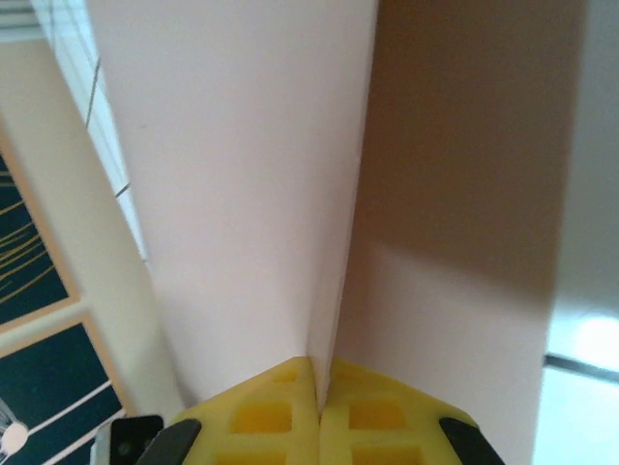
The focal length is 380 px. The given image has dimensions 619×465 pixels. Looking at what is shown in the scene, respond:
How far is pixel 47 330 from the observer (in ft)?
1.849

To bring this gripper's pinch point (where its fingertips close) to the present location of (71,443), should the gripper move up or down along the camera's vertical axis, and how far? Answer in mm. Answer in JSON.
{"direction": "down", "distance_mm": 280}

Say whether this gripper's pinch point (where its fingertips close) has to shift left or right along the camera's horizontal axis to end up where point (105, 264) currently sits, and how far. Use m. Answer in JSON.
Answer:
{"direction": "left", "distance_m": 0.323}

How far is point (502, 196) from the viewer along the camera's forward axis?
3.34 inches

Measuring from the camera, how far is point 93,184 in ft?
1.940

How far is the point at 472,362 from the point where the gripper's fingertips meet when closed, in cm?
5.1

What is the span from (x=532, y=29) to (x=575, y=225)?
0.037 metres

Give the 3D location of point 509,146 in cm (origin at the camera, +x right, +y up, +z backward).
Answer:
(4.2, 1.9, -8.0)

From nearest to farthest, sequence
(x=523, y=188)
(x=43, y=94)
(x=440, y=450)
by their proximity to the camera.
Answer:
(x=440, y=450)
(x=523, y=188)
(x=43, y=94)

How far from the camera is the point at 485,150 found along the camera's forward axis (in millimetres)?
85

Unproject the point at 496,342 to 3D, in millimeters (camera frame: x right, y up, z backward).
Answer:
(51, -29, -103)

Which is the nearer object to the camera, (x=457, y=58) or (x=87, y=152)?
(x=457, y=58)

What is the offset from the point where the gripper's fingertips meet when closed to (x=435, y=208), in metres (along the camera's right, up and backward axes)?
(0.032, 0.042, -0.010)

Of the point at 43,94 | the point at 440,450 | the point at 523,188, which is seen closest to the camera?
the point at 440,450

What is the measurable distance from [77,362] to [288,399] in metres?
0.642

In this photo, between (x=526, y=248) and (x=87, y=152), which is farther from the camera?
(x=87, y=152)

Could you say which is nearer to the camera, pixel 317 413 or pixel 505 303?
pixel 317 413

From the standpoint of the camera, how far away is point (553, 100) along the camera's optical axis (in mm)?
70

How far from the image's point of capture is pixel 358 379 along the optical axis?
7.7 centimetres

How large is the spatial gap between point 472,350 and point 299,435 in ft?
0.238

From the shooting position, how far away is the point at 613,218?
0.068 meters

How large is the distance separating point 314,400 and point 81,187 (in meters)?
0.633

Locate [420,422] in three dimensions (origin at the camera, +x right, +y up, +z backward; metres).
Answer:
(0.018, -0.030, -0.061)

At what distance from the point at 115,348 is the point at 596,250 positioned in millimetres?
670

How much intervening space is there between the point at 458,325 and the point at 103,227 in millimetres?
610

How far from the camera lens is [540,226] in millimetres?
80

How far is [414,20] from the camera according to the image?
0.086 m
